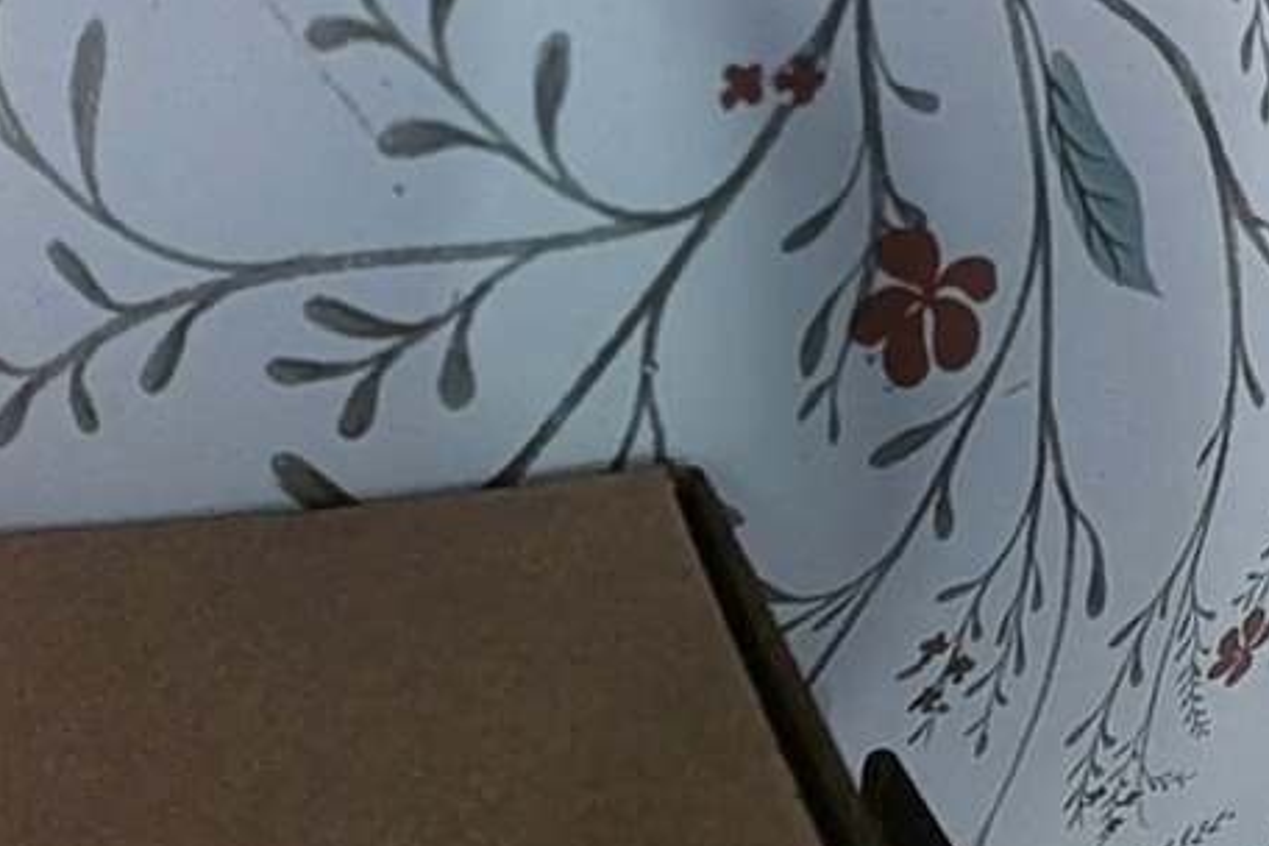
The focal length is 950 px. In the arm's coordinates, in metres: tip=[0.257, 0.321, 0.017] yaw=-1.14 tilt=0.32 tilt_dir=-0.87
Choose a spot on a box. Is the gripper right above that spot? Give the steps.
Box: at (455, 733)
Spot straight below the gripper: (743, 749)
Offset right in the image ≈ -0.027 m
Offset up in the image ≈ 0.034 m
Image right, in the arm's axes = (cos(yaw), sin(yaw)) = (cos(-1.14), sin(-1.14)) = (0.418, -0.909)
Image up, in the arm's axes = (-sin(yaw), cos(yaw)) = (0.909, 0.418)
Move = offset right × image right + offset up × image up = -0.027 × (0.418, -0.909) + 0.034 × (0.909, 0.418) = (0.020, 0.039) m
Target = tip + move = (0.257, 0.321) + (0.020, 0.039) = (0.277, 0.360) m
Distance to move = √(0.020² + 0.039²) = 0.044 m
Lined up (within 0.02 m)? 0.044 ≥ 0.02, so no
